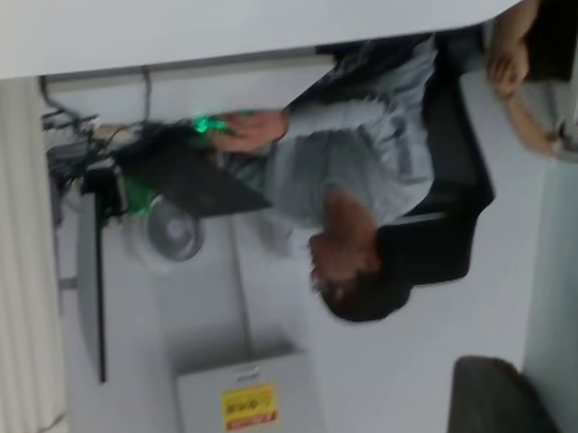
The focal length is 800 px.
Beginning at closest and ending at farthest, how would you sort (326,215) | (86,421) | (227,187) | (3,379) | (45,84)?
(3,379) → (45,84) → (227,187) → (326,215) → (86,421)

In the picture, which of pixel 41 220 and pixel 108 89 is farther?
pixel 108 89

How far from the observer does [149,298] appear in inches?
120.83

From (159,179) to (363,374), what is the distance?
1.700m

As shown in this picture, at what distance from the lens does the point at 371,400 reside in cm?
325.4

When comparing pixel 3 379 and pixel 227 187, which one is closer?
pixel 3 379

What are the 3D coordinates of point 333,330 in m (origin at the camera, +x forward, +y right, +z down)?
(3.224, 0.174, 0.451)

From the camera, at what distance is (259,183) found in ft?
7.047

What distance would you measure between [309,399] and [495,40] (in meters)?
1.512

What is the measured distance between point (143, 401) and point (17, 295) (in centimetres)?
246.0

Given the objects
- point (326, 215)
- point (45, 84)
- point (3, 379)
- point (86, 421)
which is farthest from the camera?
point (86, 421)

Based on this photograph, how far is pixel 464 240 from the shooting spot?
7.506ft

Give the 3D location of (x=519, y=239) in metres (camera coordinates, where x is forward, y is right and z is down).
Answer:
(3.347, 0.923, 0.089)

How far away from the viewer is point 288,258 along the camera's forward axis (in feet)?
10.443

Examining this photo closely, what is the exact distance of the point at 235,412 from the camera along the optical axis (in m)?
3.135

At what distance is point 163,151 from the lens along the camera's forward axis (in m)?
1.682

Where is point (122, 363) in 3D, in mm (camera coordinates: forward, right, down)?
(3056, -633, 561)

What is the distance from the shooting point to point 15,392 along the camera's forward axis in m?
0.719

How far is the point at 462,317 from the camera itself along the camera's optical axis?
3.317 m

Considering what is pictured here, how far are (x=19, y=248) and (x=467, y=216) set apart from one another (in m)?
1.734

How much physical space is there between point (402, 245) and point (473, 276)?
3.962 ft

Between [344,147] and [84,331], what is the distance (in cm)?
75.7

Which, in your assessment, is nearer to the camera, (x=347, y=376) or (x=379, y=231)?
(x=379, y=231)
